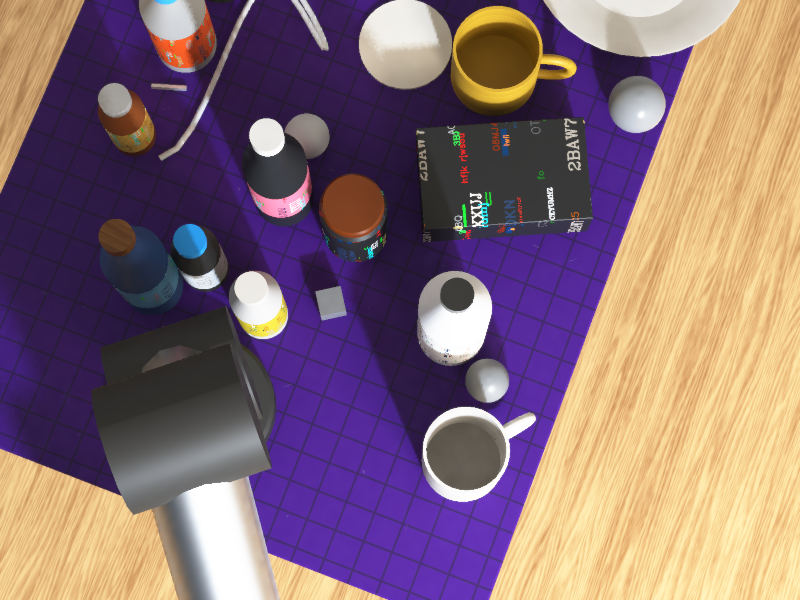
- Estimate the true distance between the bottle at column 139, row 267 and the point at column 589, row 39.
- ~0.52 metres
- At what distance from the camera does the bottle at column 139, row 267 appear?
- That's 1.57 metres.
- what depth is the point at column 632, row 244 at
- Close to 2.57 metres.
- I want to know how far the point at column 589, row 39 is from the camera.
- Somewhere near 1.76 metres.
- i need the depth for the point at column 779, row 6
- Looks like 2.64 metres.
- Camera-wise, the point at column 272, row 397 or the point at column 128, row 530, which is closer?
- It's the point at column 272, row 397.
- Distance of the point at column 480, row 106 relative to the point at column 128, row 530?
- Close to 1.03 metres.
